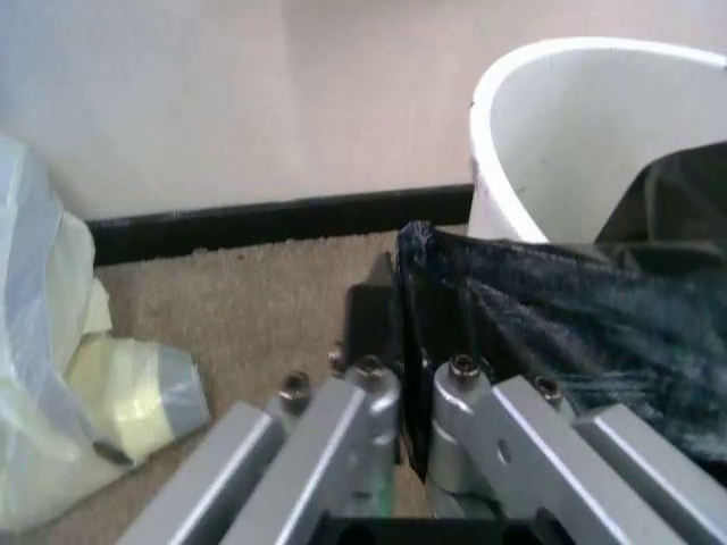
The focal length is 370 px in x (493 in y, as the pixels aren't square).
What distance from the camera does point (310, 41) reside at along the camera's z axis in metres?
0.395

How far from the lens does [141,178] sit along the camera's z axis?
1.440 feet

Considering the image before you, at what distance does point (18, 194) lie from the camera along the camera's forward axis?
32.9cm

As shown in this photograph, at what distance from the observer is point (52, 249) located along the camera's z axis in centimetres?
32.1

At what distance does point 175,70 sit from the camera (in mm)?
384

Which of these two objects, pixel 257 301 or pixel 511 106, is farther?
pixel 257 301

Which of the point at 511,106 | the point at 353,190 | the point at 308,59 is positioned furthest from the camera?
the point at 353,190

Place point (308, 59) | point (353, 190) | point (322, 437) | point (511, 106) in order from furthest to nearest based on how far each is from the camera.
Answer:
point (353, 190) > point (308, 59) > point (511, 106) > point (322, 437)

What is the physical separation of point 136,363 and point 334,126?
0.291 metres

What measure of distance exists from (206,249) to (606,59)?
0.459 metres

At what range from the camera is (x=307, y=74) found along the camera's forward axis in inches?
16.25

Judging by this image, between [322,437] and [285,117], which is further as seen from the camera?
[285,117]

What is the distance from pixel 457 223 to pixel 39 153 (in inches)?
20.92

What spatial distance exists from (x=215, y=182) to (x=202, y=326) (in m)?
0.136

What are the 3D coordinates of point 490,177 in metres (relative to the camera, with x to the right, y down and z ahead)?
(0.054, -0.031, 0.155)

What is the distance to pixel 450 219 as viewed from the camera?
0.563 metres

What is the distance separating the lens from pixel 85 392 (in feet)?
1.029

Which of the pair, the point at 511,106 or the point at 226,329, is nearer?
the point at 511,106

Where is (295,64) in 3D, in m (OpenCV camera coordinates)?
(-0.073, -0.174, 0.404)

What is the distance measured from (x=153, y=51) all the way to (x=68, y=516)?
1.098ft

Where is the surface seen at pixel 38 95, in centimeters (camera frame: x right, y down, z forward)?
(-33.1, -13.6, 37.0)

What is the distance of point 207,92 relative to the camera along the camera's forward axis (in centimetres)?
40.1
